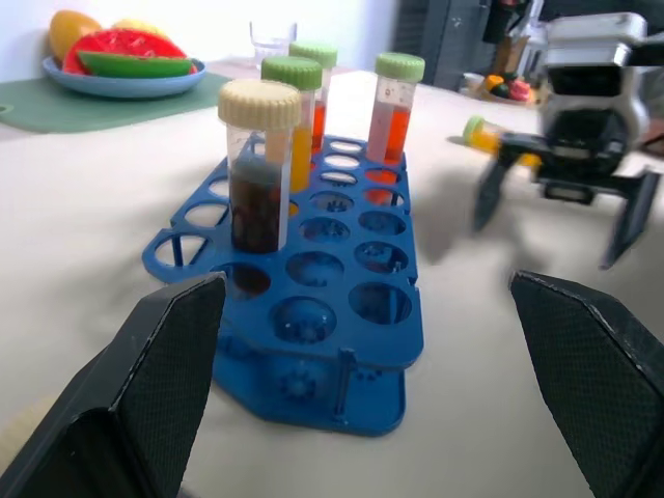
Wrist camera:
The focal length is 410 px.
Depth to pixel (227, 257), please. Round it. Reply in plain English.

About 19 cm from the camera.

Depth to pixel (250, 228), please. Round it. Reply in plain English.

About 19 cm from the camera.

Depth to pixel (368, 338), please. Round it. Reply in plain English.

About 16 cm from the camera.

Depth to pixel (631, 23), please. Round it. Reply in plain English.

About 23 cm from the camera.

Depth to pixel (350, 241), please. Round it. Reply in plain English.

About 22 cm from the camera.

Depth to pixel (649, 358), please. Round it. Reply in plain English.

About 6 cm from the camera.

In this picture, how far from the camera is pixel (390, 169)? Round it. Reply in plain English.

It's 30 cm away.

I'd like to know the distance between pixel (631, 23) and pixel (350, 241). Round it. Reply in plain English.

approx 21 cm

